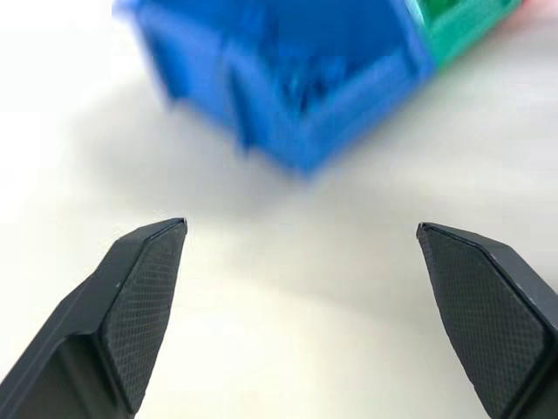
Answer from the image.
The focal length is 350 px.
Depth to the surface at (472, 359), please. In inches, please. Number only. 2.9
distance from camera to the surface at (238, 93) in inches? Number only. 7.7
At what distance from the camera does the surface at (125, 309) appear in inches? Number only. 2.5
